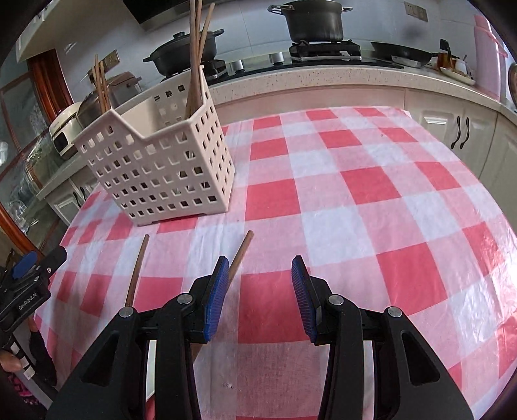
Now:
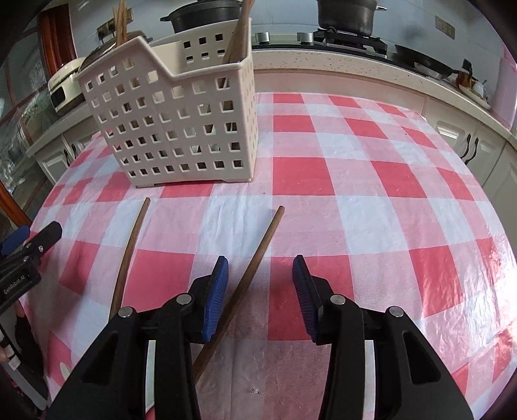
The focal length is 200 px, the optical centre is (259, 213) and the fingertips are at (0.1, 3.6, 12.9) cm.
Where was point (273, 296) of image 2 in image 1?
[242, 307]
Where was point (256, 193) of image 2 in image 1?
[231, 221]
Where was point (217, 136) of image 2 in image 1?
[189, 179]
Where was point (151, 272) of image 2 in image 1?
[152, 294]
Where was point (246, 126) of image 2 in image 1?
[209, 168]
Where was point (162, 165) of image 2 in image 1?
[153, 207]
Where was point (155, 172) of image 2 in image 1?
[150, 212]
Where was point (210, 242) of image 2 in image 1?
[195, 266]
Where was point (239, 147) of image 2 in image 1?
[209, 185]
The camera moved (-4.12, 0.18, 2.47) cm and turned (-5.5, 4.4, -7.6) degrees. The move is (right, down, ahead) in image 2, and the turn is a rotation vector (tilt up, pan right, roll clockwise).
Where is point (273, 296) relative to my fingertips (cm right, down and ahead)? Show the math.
Match in image 1: (242, 307)
Lens distortion: small
Without the rotation = (242, 307) rotated by (5.5, -4.4, 7.6) degrees = (217, 282)
Parallax in x = 217 − 273 = -56 px
Pixels from centre = 217 − 259 = -42 px
Depth = (focal length × move right − pixels from centre × move ahead) ÷ parallax = (200 × (-4.12) − (-42) × 2.47) ÷ (-56) = (-824 − (-103.74)) ÷ (-56) = -720.26 ÷ (-56) = 12.9 cm
Right of the camera ≈ 1.0 cm
Down from the camera ≈ 5.7 cm
Offset = (right, down, depth) − fingertips = (1.0, 5.7, 12.9) − (0.1, 3.6, 12.9) = (0.9, 2.1, 0.0) cm
If I closed now, would that point be between the fingertips? no
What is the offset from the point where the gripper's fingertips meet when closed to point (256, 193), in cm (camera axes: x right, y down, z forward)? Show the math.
Match in image 1: (231, 221)
Lens distortion: small
Without the rotation = (231, 221) rotated by (5.5, -4.4, 7.6) degrees = (216, 197)
Parallax in x = 216 − 256 = -40 px
Pixels from centre = 216 − 259 = -43 px
Depth = (focal length × move right − pixels from centre × move ahead) ÷ parallax = (200 × (-4.12) − (-43) × 2.47) ÷ (-40) = (-824 − (-106.21)) ÷ (-40) = -717.79 ÷ (-40) = 17.9 cm
Right of the camera = (x − centre x) × depth ÷ focal length = (256 − 259) × 17.9 ÷ 200 = -0.3 cm
Down from the camera = (y − centre y) × depth ÷ focal length = (193 − 213) × 17.9 ÷ 200 = -1.8 cm
Offset = (right, down, depth) − fingertips = (-0.3, -1.8, 17.9) − (0.1, 3.6, 12.9) = (-0.4, -5.4, 5.0) cm
If I closed now, would that point be between the fingertips? no
